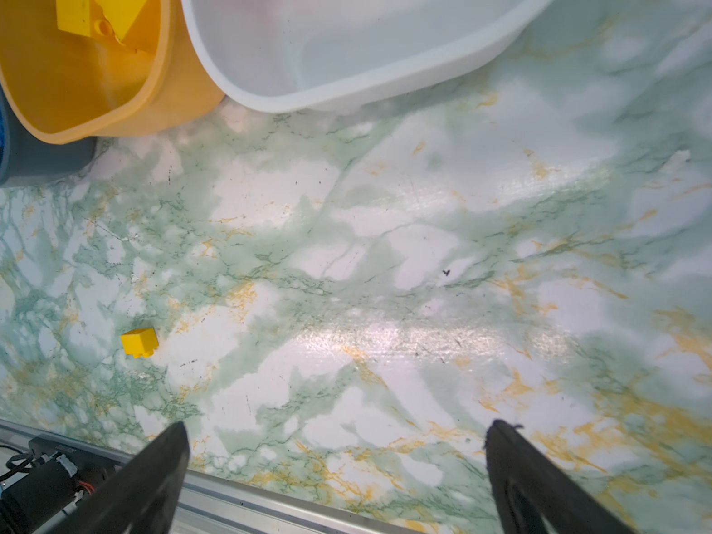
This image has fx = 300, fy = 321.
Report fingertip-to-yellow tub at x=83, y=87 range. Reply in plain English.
Estimated at 0.305 metres.
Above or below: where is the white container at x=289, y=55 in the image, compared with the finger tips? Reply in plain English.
In the image, the white container at x=289, y=55 is above the finger tips.
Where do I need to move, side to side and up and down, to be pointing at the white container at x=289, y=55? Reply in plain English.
Shift it 0.025 metres to the left and 0.111 metres up.
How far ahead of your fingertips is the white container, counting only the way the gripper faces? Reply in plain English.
0.159 metres along the approach axis.
